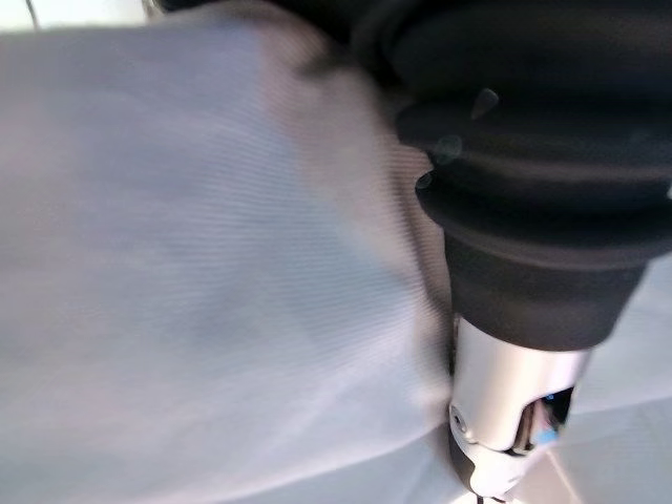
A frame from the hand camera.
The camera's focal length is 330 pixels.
* **depth of the point at (189, 166):** 67 mm
* **the point at (582, 261) distance from lens:** 58 mm
* **camera-to-point at (405, 123) distance:** 65 mm
* **the point at (34, 426) camera range:** 70 mm
* **the point at (227, 98) z-depth:** 63 mm
* **viewer distance to the point at (117, 223):** 74 mm
